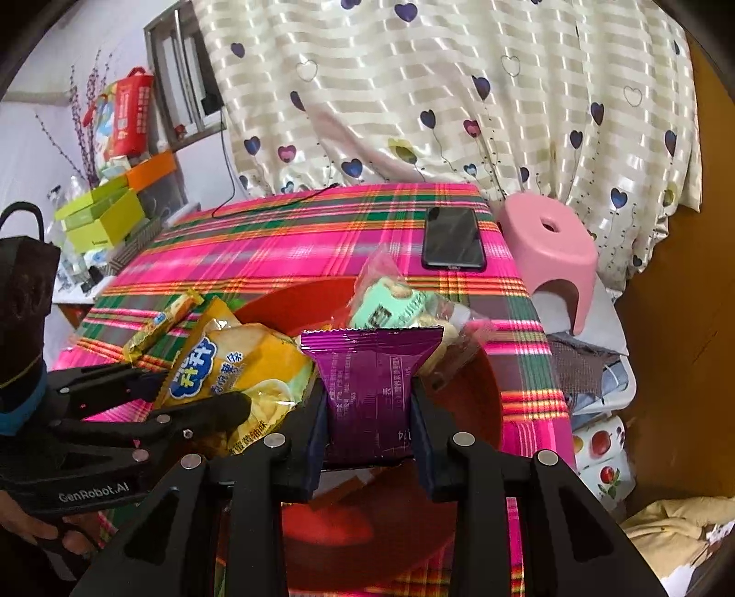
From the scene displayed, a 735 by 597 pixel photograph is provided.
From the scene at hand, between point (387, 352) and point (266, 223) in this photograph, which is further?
point (266, 223)

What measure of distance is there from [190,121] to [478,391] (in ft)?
3.461

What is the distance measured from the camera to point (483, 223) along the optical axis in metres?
0.378

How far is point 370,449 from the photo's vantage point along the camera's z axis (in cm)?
10.1

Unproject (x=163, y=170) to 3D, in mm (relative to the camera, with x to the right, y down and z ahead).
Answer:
(-634, -443, 627)

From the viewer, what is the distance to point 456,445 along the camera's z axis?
0.240 feet

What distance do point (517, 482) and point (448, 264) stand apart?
0.875 feet

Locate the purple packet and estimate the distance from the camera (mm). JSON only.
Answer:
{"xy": [372, 385], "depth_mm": 106}

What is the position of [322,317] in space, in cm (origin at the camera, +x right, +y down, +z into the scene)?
(-4.0, 0.5, 25.1)

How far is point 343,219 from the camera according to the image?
43.7cm

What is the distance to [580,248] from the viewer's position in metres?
0.401

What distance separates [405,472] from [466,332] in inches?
3.78

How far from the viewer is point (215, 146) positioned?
64.8 centimetres

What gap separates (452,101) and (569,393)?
64.7 centimetres

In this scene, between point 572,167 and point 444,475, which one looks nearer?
point 444,475

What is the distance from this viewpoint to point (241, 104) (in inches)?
18.72

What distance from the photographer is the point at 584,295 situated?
42.3 centimetres
